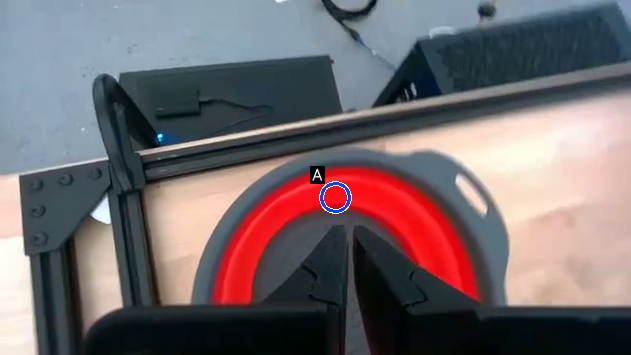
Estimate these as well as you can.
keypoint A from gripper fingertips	0.147 metres
